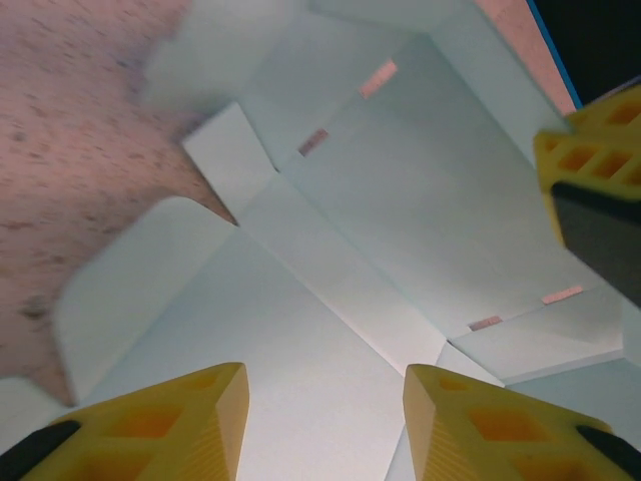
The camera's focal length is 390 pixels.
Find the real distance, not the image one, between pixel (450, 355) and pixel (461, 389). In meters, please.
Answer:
approx. 0.190m
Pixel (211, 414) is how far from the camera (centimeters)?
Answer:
approx. 6.7cm
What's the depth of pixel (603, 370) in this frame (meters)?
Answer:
approx. 0.209m
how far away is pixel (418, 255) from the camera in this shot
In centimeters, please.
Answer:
approx. 21.9cm
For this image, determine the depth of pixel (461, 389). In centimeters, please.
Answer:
approx. 7.6cm
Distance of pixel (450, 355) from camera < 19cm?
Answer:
no
